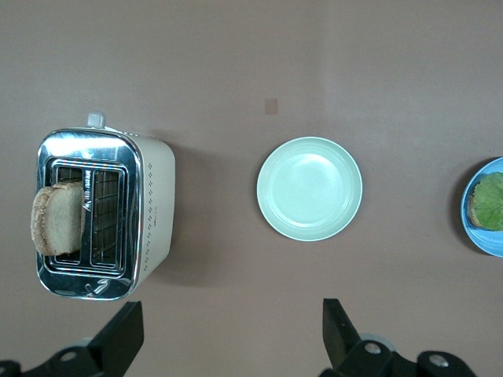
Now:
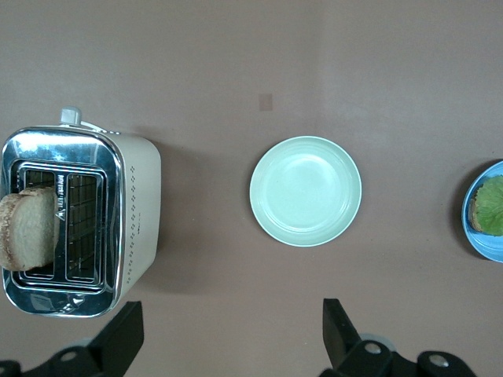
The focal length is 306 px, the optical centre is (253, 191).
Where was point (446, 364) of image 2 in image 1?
on the gripper
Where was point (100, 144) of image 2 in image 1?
[123, 143]
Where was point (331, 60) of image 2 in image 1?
[332, 66]
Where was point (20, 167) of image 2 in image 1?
[53, 164]
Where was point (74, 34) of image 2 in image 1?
[98, 48]
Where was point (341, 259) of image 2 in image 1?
[344, 254]
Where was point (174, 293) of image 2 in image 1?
[187, 285]
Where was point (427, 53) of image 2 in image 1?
[423, 58]
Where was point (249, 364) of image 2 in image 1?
[257, 354]
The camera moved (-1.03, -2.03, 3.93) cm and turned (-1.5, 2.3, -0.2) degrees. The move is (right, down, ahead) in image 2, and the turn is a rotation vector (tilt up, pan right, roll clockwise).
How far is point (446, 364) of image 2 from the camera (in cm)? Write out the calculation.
In image 1: it moves with the camera, so can't triangulate
Depth ≈ 9.2 cm
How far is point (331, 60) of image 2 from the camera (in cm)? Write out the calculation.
In image 1: (332, 66)
Lens distortion: small
With the camera's turn undone = (332, 66) rotated by (1.5, -2.3, 0.2) degrees = (320, 58)
Shift in x = 320 - 331 = -11 px
Pixels from centre = 320 - 253 = 67 px
Depth = (focal length × move right - pixels from centre × move ahead) / shift = (306 × (-1.03) - 67 × 3.93) / (-11) = (-315.18 - 263.31) / (-11) = -578.49 / (-11) = 52.6 cm
